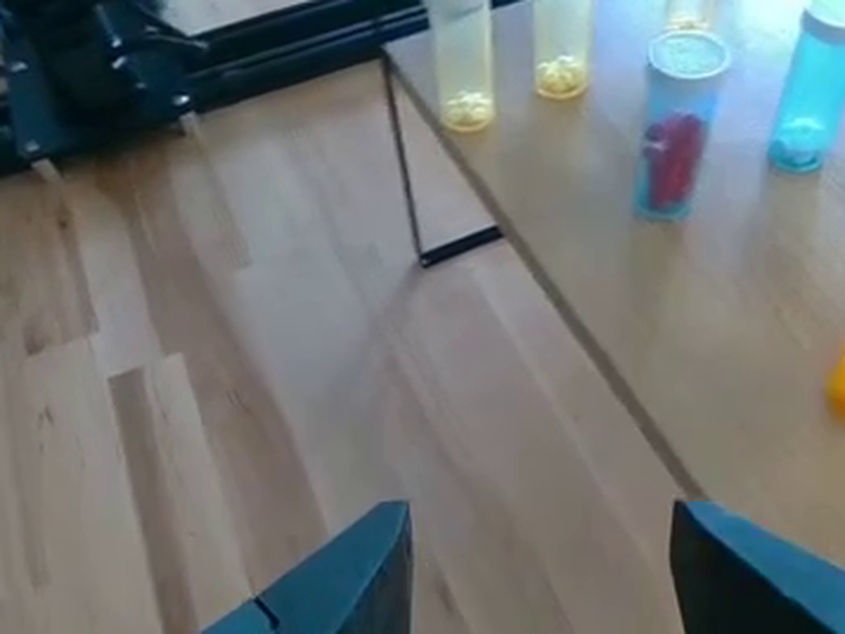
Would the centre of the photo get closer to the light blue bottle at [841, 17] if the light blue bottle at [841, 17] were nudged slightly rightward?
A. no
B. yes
A. no
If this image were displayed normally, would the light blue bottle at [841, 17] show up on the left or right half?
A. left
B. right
B. right
